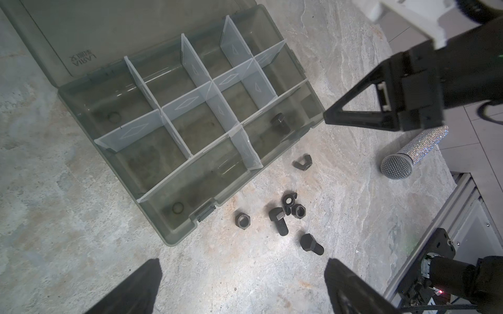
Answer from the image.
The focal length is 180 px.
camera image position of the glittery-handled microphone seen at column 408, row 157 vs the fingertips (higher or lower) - higher
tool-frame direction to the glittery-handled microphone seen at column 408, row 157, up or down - down
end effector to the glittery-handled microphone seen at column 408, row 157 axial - 26.3 centimeters
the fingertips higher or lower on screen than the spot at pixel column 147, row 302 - higher
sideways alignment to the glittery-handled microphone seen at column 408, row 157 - right by 34.2 centimeters
